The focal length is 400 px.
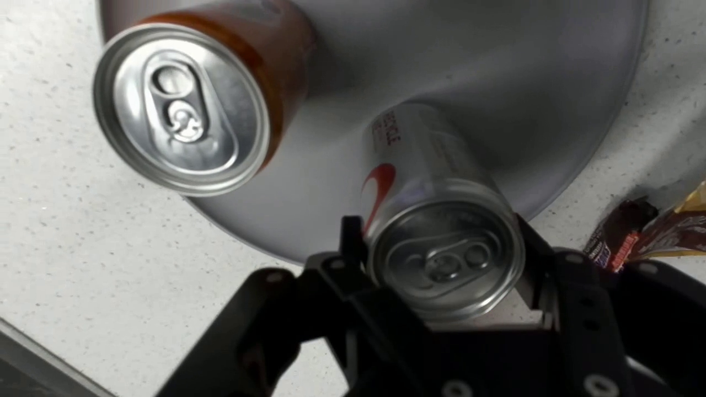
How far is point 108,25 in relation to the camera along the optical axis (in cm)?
19.5

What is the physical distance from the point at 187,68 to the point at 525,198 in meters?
0.20

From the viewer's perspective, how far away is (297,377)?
0.35 meters

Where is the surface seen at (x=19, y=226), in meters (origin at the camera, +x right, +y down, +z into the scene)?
(-0.229, 0.023, 0.274)

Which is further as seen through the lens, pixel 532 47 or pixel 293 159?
pixel 293 159

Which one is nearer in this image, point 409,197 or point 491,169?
point 409,197

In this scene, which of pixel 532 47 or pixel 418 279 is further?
pixel 532 47

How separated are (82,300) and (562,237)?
1.169 ft

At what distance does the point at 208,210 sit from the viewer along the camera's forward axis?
0.25 metres

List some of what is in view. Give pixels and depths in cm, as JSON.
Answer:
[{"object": "Fanta can", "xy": [181, 105], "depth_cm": 12.1}]

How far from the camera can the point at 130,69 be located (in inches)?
4.61

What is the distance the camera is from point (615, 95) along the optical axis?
211 millimetres

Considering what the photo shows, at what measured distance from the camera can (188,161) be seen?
0.426ft

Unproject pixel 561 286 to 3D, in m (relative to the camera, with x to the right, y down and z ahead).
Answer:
(0.051, 0.023, 0.101)

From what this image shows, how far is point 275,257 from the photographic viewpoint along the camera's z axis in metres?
0.26

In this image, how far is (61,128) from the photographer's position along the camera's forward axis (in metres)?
0.24

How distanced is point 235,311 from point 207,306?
234 mm

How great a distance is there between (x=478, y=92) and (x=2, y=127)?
0.909ft
